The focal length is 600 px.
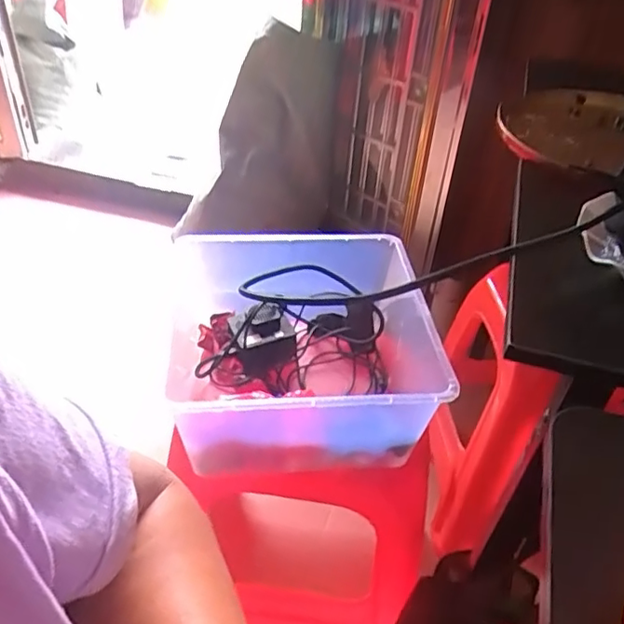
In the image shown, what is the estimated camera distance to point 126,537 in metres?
0.28

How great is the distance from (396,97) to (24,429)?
4.221 feet

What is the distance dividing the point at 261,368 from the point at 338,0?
87.8cm

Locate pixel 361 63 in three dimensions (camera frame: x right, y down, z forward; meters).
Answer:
(0.112, -0.558, 1.339)

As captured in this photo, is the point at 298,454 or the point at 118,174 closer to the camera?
the point at 298,454

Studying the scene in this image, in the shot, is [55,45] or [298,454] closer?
[298,454]

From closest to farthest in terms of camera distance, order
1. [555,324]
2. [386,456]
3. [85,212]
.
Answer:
1. [555,324]
2. [386,456]
3. [85,212]

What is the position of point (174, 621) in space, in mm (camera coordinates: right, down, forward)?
(-63, 142, 274)

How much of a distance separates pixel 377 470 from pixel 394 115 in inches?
39.06

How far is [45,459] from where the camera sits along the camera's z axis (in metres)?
0.25

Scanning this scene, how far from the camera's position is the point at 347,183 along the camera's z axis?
1.62 m

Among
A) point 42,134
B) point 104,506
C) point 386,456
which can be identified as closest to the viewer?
point 104,506

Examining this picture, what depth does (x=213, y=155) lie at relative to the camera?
5.541 feet

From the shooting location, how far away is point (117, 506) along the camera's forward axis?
278 mm

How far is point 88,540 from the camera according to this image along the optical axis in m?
0.26

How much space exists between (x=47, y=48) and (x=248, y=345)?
1.90 meters

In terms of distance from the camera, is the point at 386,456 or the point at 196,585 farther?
the point at 386,456

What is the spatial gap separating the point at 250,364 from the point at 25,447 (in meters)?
0.55

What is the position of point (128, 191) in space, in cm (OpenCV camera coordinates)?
(-61.2, -40.3, 199.1)

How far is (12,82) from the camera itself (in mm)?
1872

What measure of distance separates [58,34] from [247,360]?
192.3 centimetres

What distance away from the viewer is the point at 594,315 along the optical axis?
1.787ft

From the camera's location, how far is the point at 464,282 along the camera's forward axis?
1378 mm
